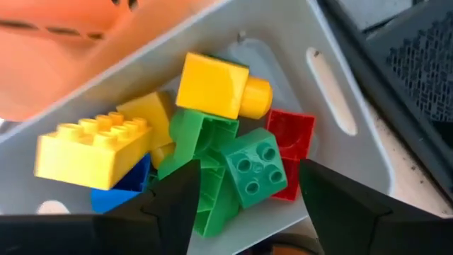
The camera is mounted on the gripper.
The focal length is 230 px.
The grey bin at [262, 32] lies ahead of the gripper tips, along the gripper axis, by 81 millimeters.
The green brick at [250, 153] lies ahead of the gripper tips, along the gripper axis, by 24 millimeters.
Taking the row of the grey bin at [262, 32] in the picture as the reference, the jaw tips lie below it.
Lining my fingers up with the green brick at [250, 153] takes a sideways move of 3 millimeters to the right.
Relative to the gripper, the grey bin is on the right.
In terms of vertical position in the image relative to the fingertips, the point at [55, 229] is further down.
